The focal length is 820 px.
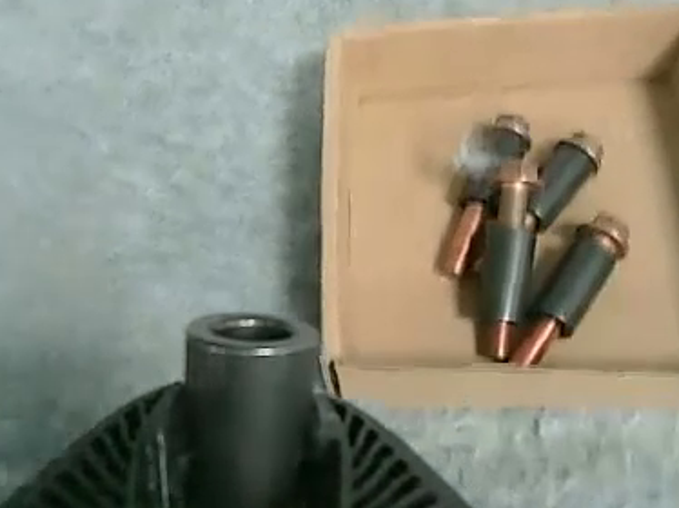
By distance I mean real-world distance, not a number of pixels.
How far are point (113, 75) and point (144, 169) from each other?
0.065 meters

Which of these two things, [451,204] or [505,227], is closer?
[505,227]

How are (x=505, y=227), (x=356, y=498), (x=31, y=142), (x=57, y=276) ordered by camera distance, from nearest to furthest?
1. (x=356, y=498)
2. (x=505, y=227)
3. (x=57, y=276)
4. (x=31, y=142)

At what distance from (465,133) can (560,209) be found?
0.059 meters

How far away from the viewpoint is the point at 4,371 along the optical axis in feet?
1.046

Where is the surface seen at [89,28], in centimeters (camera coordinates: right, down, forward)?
(-13.1, -11.8, 42.2)

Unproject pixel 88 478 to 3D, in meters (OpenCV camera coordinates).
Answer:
(-0.032, 0.028, 0.101)

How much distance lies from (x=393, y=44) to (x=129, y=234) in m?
0.140

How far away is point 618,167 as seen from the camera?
35.0cm

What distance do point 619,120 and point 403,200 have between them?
10.1 centimetres

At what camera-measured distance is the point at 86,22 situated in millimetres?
425

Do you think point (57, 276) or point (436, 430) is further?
point (57, 276)

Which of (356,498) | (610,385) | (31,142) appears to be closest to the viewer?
(356,498)

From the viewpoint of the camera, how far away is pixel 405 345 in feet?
1.021

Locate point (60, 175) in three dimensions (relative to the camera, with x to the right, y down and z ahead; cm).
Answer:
(-12.9, -3.7, 37.1)

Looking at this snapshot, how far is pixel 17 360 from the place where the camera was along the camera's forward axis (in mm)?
321

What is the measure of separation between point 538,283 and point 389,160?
8.5 centimetres

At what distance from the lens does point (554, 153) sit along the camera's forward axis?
337 mm

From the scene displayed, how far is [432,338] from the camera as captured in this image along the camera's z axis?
12.29 inches

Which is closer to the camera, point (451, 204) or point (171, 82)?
point (451, 204)

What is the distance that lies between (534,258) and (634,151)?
70 mm

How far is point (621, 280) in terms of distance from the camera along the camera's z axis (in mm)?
323

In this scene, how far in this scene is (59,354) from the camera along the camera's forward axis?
1.053 feet
